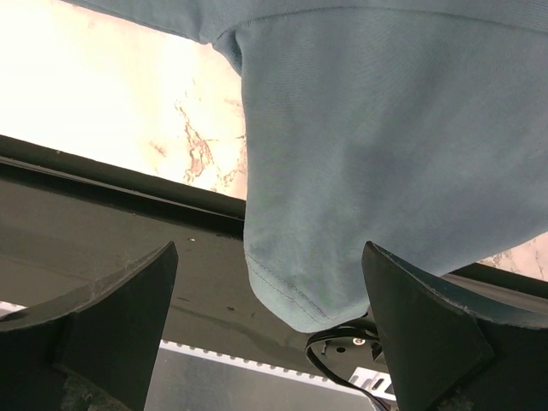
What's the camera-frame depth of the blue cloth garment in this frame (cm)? 15.5
